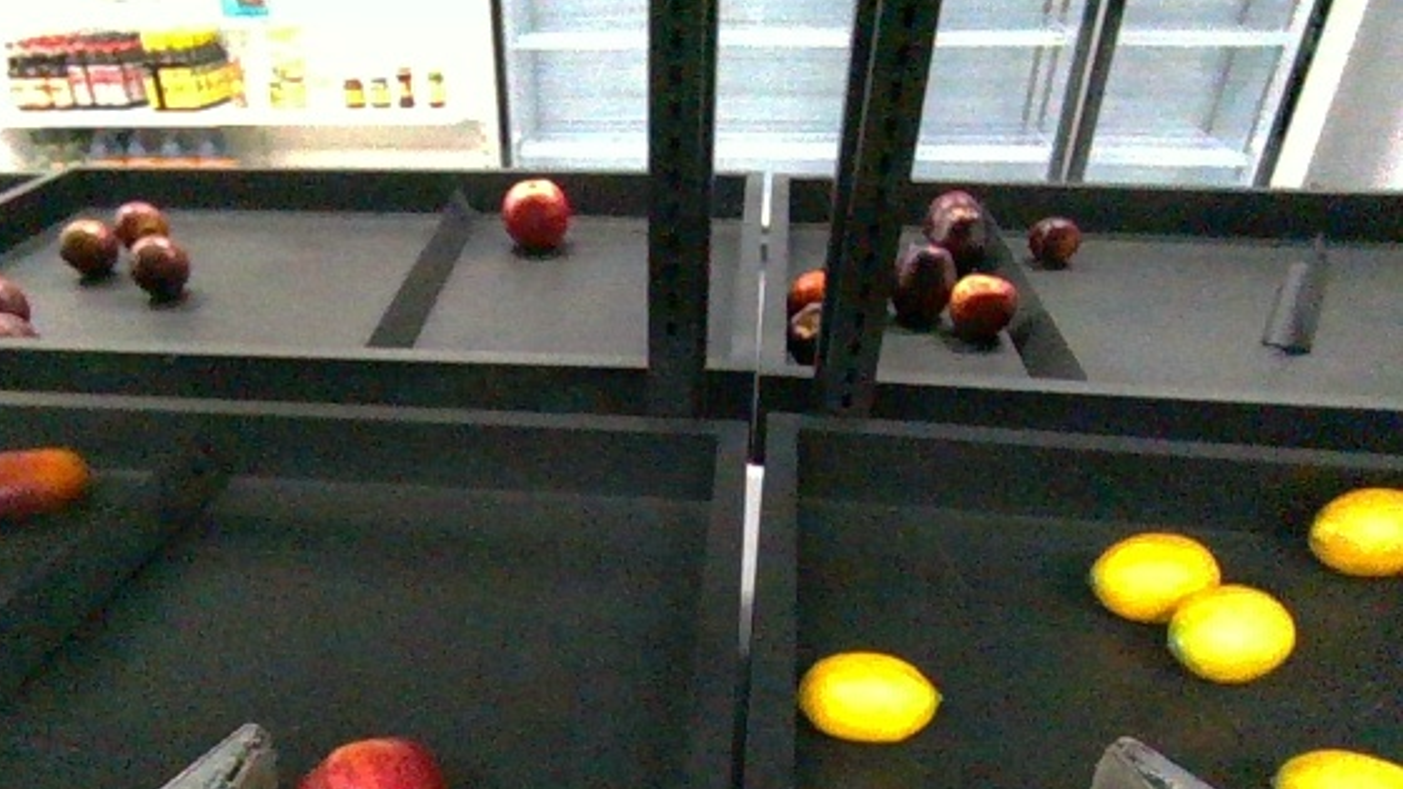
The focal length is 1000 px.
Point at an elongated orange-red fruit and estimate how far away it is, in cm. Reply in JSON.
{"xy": [21, 487], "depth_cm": 86.3}
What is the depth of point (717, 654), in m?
0.635
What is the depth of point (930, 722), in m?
0.668
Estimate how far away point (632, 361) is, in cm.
95.8
